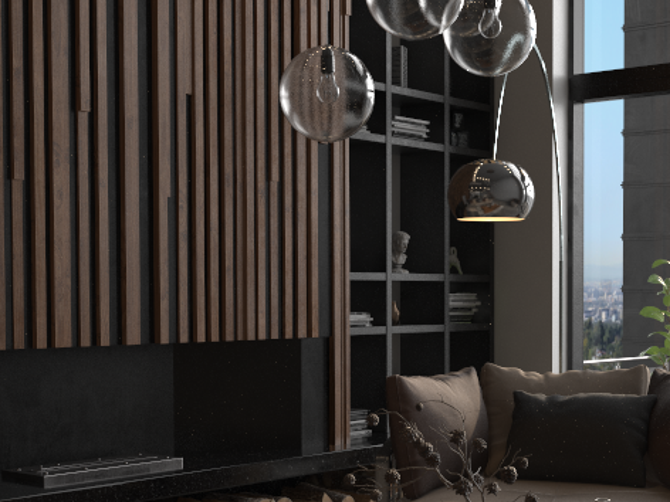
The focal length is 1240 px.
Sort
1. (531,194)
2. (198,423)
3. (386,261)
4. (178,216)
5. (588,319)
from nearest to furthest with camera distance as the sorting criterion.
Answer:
(531,194) < (178,216) < (198,423) < (386,261) < (588,319)

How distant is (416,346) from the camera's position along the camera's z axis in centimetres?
727

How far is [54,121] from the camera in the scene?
16.7 feet

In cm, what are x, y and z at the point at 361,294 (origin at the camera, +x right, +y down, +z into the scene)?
(15, 24, 690)

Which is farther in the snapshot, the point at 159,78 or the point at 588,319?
the point at 588,319

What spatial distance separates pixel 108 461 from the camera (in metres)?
5.51

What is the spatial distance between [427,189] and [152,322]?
7.66 feet

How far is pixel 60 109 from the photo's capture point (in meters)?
5.11

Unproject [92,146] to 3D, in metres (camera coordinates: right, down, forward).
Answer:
(-0.98, -0.42, 5.25)

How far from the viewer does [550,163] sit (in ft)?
23.8

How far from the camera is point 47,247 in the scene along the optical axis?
5.08 metres

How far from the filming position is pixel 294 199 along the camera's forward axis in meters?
6.07

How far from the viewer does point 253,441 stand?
6.08 metres

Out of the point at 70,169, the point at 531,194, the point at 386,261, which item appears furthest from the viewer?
the point at 386,261

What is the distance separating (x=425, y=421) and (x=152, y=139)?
1.69m

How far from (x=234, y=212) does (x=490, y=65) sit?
280 cm

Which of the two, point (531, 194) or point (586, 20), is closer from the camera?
point (531, 194)

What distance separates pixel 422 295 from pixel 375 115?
1110mm

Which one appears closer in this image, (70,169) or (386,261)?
(70,169)

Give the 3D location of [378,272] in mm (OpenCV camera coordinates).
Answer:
(236, 121, 6729)

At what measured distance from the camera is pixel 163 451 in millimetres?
6021

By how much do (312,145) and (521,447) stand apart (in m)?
1.85

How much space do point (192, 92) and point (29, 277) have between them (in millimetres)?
1151
